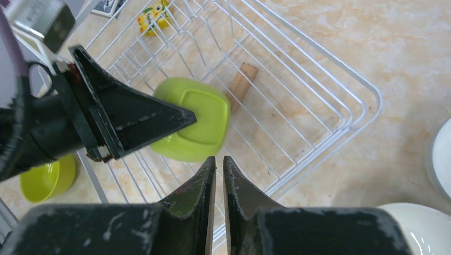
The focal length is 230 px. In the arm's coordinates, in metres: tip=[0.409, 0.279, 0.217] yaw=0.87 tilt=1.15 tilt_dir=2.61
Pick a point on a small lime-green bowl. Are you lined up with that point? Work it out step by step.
Small lime-green bowl: at (193, 143)
Where the gripper would land if lowered vertically: (270, 176)
Offset right in the picture ~ -0.062 m
Offset up in the picture ~ 0.030 m
Picture right, in the arm's axes = (cos(yaw), sin(yaw)) = (cos(0.87), sin(0.87)) = (0.645, 0.764)
Picture up, in the arm's axes = (-sin(yaw), cos(yaw)) = (-0.764, 0.645)
Move = offset right * picture right + offset up * picture up = -0.062 * (0.645, 0.764) + 0.030 * (-0.764, 0.645) = (-0.063, -0.028) m
Goal = tip + move = (0.409, 0.279) + (-0.063, -0.028) = (0.346, 0.251) m
Length of the move = sqrt((-0.063)**2 + (-0.028)**2) = 0.069 m
Lined up (within 0.02 m)? 0.069 >= 0.02, so no
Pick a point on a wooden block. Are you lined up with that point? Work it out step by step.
Wooden block: at (240, 85)
Where the gripper would land if lowered vertically: (270, 176)
Offset right in the picture ~ -0.035 m
Offset up in the picture ~ 0.136 m
Picture right, in the arm's axes = (cos(yaw), sin(yaw)) = (cos(0.87), sin(0.87)) = (0.645, 0.764)
Picture up, in the arm's axes = (-sin(yaw), cos(yaw)) = (-0.764, 0.645)
Move = offset right * picture right + offset up * picture up = -0.035 * (0.645, 0.764) + 0.136 * (-0.764, 0.645) = (-0.126, 0.061) m
Goal = tip + move = (0.409, 0.279) + (-0.126, 0.061) = (0.283, 0.340) m
Length of the move = sqrt((-0.126)**2 + 0.061**2) = 0.140 m
Lined up (within 0.02 m)? 0.140 >= 0.02, so no
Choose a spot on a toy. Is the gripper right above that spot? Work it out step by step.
Toy: at (154, 16)
Where the gripper would land if lowered vertically: (270, 176)
Offset right in the picture ~ -0.203 m
Offset up in the picture ~ 0.307 m
Picture right, in the arm's axes = (cos(yaw), sin(yaw)) = (cos(0.87), sin(0.87)) = (0.645, 0.764)
Picture up, in the arm's axes = (-sin(yaw), cos(yaw)) = (-0.764, 0.645)
Move = offset right * picture right + offset up * picture up = -0.203 * (0.645, 0.764) + 0.307 * (-0.764, 0.645) = (-0.365, 0.043) m
Goal = tip + move = (0.409, 0.279) + (-0.365, 0.043) = (0.044, 0.322) m
Length of the move = sqrt((-0.365)**2 + 0.043**2) = 0.368 m
Lined up (within 0.02 m)? 0.368 >= 0.02, so no
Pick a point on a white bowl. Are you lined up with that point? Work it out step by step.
White bowl: at (425, 223)
Where the gripper would land if lowered vertically: (270, 176)
Offset right in the picture ~ 0.162 m
Offset up in the picture ~ -0.053 m
Picture right, in the arm's axes = (cos(yaw), sin(yaw)) = (cos(0.87), sin(0.87)) = (0.645, 0.764)
Picture up, in the arm's axes = (-sin(yaw), cos(yaw)) = (-0.764, 0.645)
Move = offset right * picture right + offset up * picture up = 0.162 * (0.645, 0.764) + (-0.053) * (-0.764, 0.645) = (0.145, 0.090) m
Goal = tip + move = (0.409, 0.279) + (0.145, 0.090) = (0.554, 0.369) m
Length of the move = sqrt(0.145**2 + 0.090**2) = 0.171 m
Lined up (within 0.02 m)? 0.171 >= 0.02, so no
